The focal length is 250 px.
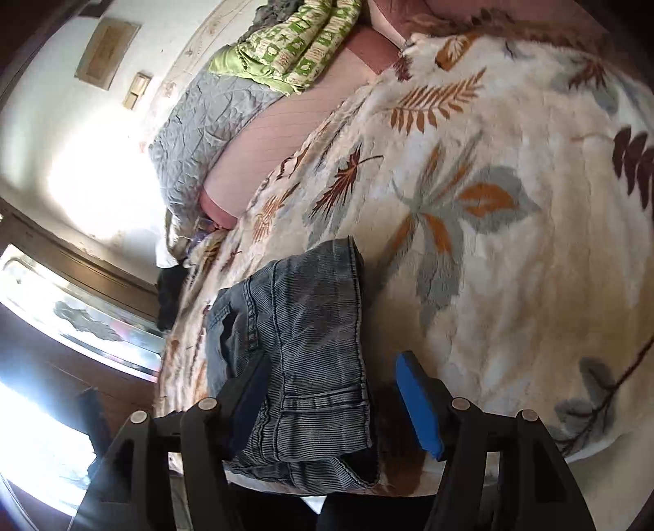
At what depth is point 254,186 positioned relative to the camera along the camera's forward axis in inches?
27.63

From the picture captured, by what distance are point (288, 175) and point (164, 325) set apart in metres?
0.836

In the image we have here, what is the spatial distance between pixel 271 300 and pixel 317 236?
0.421 ft

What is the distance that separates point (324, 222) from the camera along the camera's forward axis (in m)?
0.304

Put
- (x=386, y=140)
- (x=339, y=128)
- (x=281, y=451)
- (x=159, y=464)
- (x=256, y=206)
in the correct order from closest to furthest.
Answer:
1. (x=159, y=464)
2. (x=281, y=451)
3. (x=386, y=140)
4. (x=339, y=128)
5. (x=256, y=206)

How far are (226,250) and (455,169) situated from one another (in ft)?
2.128

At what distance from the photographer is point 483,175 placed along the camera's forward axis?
147 millimetres

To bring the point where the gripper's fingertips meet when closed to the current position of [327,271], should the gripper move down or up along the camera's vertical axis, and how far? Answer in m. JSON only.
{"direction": "up", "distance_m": 0.048}

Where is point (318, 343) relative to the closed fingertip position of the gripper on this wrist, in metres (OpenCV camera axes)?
(-0.010, 0.001, 0.034)

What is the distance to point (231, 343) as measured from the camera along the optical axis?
8.49 inches

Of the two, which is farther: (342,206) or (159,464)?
(342,206)

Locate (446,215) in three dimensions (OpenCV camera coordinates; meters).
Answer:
(0.084, -0.052, 0.163)

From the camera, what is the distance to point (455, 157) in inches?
6.89

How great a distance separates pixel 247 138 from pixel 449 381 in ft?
2.455

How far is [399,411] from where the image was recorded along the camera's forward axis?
0.455 ft

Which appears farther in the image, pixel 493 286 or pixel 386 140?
pixel 386 140

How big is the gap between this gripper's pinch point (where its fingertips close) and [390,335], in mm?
53

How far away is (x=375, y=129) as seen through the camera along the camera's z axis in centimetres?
29.7

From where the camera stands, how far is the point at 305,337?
16.9cm

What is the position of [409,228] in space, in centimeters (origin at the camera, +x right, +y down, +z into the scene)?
(6.1, -4.5, 18.6)

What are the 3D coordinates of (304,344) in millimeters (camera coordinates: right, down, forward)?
(-18, 39, 166)

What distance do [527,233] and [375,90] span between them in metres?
0.435

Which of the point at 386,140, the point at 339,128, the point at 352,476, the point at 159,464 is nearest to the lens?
the point at 159,464

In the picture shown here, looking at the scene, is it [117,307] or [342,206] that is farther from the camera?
[117,307]

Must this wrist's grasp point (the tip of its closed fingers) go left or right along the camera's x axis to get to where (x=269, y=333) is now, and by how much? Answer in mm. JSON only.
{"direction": "left", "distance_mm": 51}

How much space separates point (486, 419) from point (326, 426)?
95mm

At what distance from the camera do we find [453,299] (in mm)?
139
